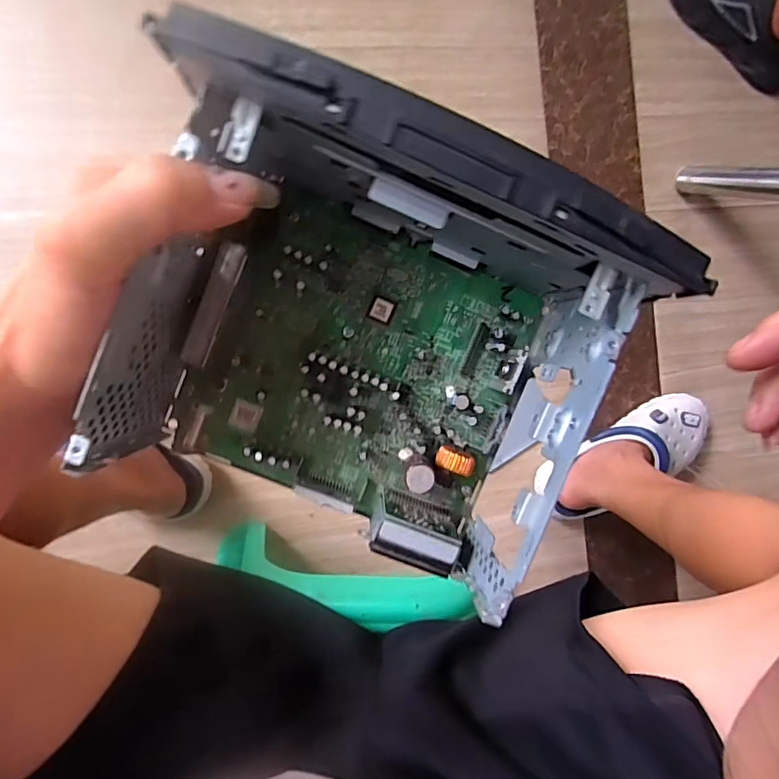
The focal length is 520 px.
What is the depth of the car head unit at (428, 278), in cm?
23.3
